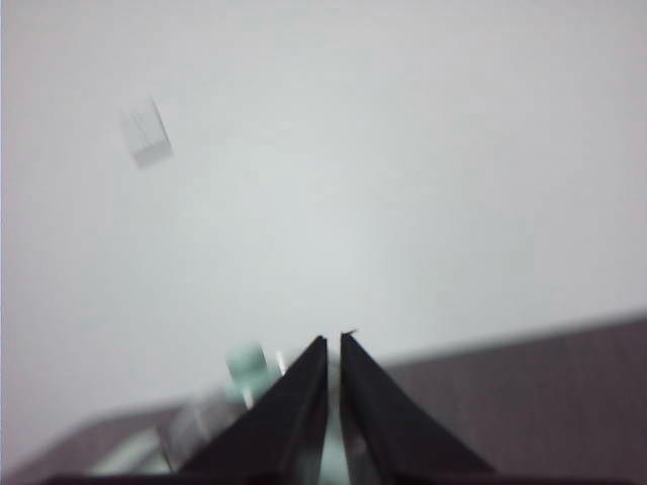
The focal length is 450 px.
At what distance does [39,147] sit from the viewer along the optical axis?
90.4cm

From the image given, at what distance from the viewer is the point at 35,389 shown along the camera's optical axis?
1070 mm

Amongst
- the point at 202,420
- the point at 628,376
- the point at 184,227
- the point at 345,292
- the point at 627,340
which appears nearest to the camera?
the point at 202,420

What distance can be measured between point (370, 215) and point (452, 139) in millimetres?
174

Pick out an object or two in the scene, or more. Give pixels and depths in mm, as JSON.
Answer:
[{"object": "knob", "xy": [245, 360], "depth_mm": 374}]

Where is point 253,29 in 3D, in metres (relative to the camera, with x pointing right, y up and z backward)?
(-0.128, 0.346, -0.750)

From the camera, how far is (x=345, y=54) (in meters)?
0.713

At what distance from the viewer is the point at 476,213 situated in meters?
0.703

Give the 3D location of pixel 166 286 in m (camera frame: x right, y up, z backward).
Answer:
(-0.324, -0.089, -0.895)

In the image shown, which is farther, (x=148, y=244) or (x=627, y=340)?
(x=148, y=244)

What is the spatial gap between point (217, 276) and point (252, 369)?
510 millimetres

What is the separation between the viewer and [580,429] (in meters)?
0.440

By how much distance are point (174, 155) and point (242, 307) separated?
1.010 ft

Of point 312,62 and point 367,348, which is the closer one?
point 312,62

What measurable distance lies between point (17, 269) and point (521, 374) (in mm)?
1010

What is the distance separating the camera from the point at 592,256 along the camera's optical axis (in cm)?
66.1

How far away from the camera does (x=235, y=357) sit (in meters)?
0.376

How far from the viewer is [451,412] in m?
0.549
